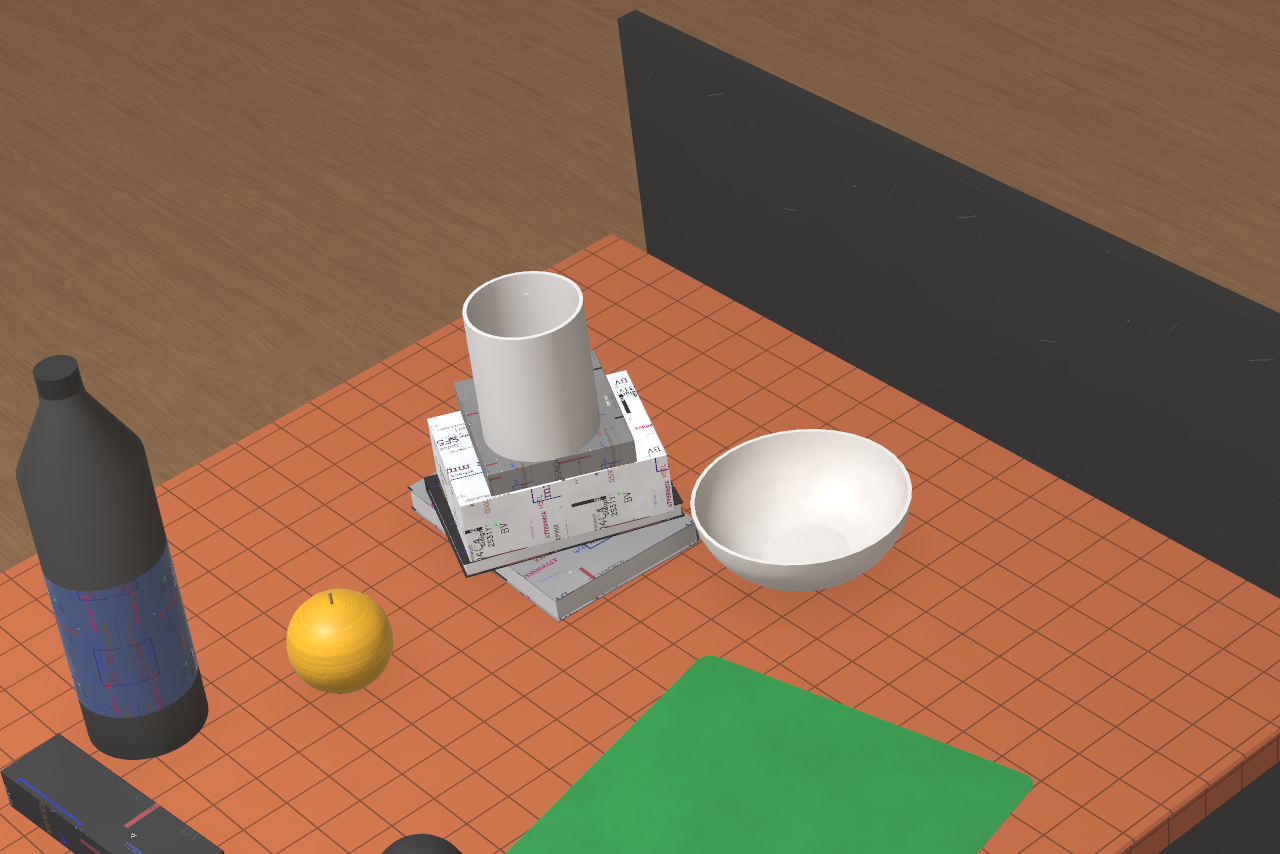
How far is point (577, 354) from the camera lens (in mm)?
2278

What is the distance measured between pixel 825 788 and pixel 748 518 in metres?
0.292

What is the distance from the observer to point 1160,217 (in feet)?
13.802

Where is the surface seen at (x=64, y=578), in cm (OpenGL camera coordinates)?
(-39.2, -10.3, -216.7)

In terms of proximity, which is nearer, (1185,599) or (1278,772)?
(1185,599)

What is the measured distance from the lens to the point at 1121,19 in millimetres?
4637

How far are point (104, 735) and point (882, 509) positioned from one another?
59.2cm

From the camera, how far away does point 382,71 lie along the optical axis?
475.1 cm

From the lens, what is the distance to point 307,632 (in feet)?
7.397

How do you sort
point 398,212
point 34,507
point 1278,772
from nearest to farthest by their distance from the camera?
point 34,507
point 1278,772
point 398,212

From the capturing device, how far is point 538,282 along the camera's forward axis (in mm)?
2318

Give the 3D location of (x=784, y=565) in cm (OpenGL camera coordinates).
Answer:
(10.3, -9.9, -226.5)

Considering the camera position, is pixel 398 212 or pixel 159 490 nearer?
pixel 159 490

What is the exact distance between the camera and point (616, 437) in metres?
2.324

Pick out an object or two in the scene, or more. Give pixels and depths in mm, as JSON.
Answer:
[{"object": "mug", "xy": [532, 365], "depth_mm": 2261}, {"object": "bottle", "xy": [108, 571], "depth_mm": 2159}]

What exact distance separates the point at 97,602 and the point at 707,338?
2.088 feet

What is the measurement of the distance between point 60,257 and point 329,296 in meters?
0.423

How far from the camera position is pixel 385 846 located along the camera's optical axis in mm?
2159
